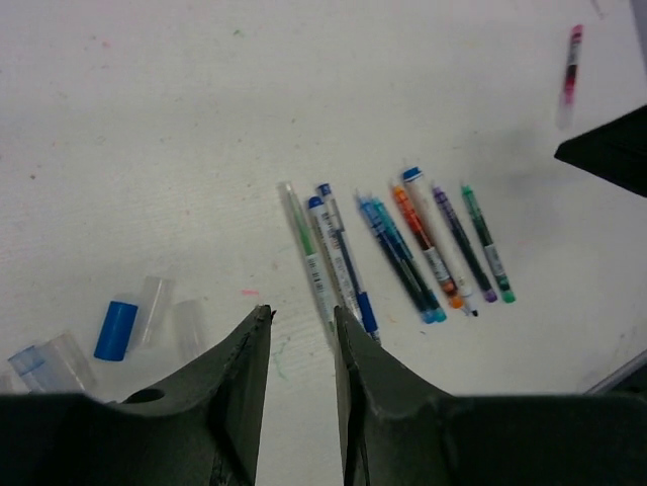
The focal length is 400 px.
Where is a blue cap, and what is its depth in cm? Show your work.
Location: (119, 318)
Endpoints: (107, 360), (124, 303)
Apparent size = sqrt((124 - 107)^2 + (360 - 303)^2) = 59 px
Physical size: about 3.1 cm
Depth = focal length * physical size / apparent size = 400 * 3.1 / 59 = 21.0 cm
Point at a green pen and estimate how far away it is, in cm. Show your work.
Location: (486, 240)
Endpoints: (464, 184), (510, 302)
Apparent size = sqrt((510 - 464)^2 + (302 - 184)^2) = 127 px
Physical size: about 11.7 cm
Depth = focal length * physical size / apparent size = 400 * 11.7 / 127 = 36.9 cm
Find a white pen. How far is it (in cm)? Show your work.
Location: (430, 215)
Endpoints: (408, 169), (475, 315)
Apparent size = sqrt((475 - 408)^2 + (315 - 169)^2) = 161 px
Physical size: about 13.6 cm
Depth = focal length * physical size / apparent size = 400 * 13.6 / 161 = 33.8 cm
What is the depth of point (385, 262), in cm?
30.8
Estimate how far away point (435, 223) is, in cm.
32.4
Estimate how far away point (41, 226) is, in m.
0.209
